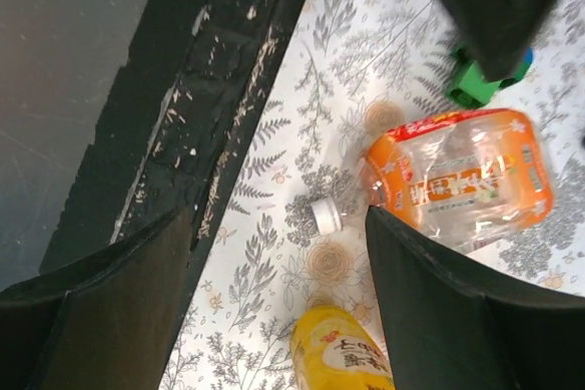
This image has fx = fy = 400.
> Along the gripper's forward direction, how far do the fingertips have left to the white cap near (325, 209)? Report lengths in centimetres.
10.2 cm
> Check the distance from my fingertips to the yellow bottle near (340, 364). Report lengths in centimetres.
14.4 cm
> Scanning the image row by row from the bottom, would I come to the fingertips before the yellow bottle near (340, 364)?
no
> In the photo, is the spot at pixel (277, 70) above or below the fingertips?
above
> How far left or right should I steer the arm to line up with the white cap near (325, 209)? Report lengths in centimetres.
3.7 cm right
